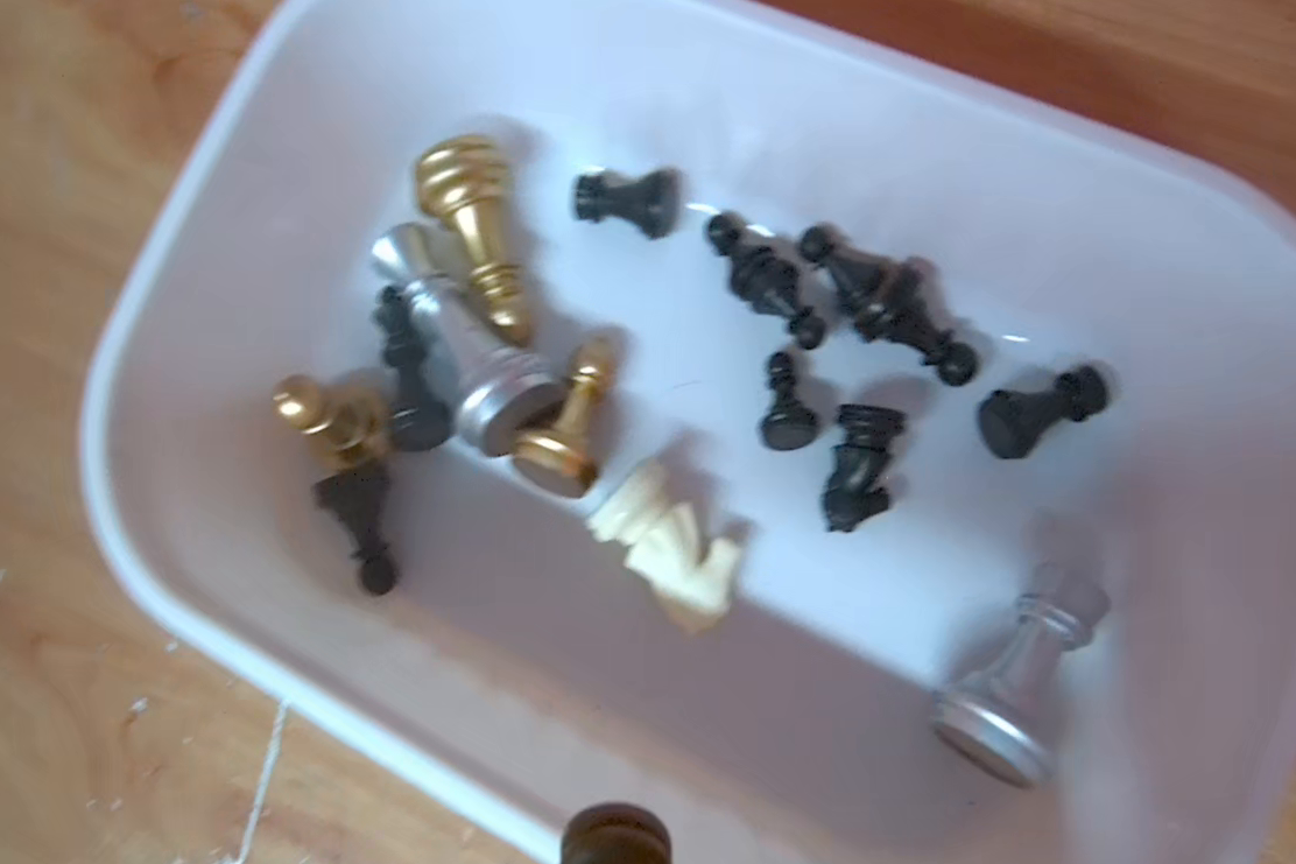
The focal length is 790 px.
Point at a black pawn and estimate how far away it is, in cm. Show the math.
Location: (1014, 413)
Edge pixels: (980, 433), (1108, 396)
Apparent span = √((1108 − 980)² + (433 − 396)²) = 133 px
True span ≈ 3.2 cm
Depth = focal length × true span / apparent span = 790 × 3.2 / 133 = 19.0 cm
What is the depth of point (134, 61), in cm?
27.4
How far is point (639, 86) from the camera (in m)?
0.201
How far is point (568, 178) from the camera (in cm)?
23.7
